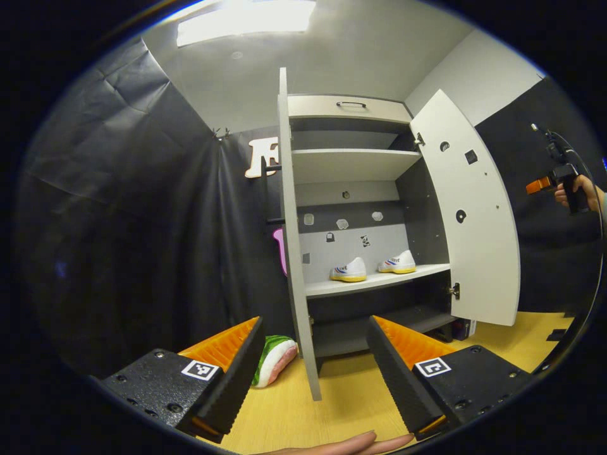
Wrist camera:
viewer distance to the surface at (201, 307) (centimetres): 74.7
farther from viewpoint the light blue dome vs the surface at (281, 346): Can't see any light blue dome
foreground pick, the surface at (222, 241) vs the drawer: drawer
